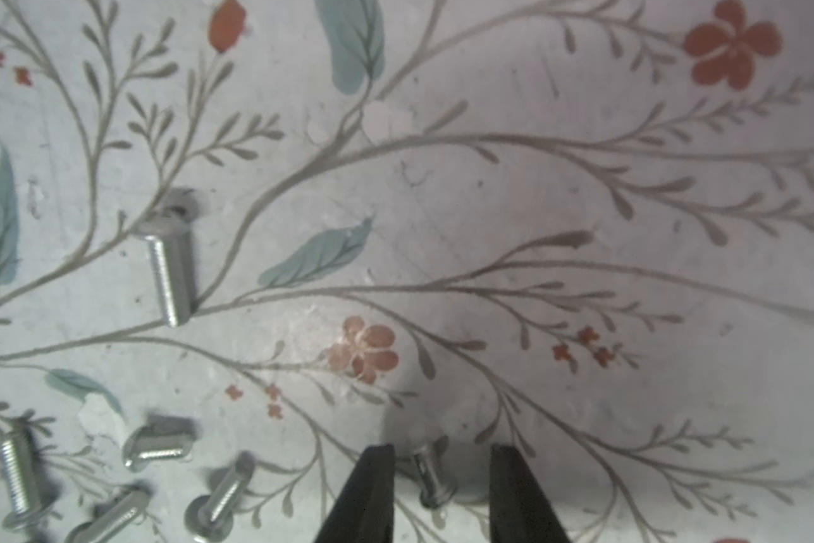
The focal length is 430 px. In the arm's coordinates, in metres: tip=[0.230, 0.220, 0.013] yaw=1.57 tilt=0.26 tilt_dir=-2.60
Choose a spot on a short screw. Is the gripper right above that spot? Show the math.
Short screw: at (438, 487)
Spot straight below the gripper: (444, 457)
Offset right in the picture ≈ -0.001 m
Offset up in the picture ≈ -0.007 m
Picture right, in the arm's axes = (cos(yaw), sin(yaw)) = (cos(1.57), sin(1.57)) = (0.001, 1.000)
Picture up, in the arm's axes = (-sin(yaw), cos(yaw)) = (-1.000, 0.001)
Move = offset right × picture right + offset up × picture up = -0.001 × (0.001, 1.000) + (-0.007) × (-1.000, 0.001) = (0.007, -0.001) m
Target = tip + move = (0.230, 0.220) + (0.007, -0.001) = (0.237, 0.219) m
Length of the move = √(0.007² + (-0.001)²) = 0.007 m
Lined up (within 0.02 m)? 0.007 < 0.02, so yes
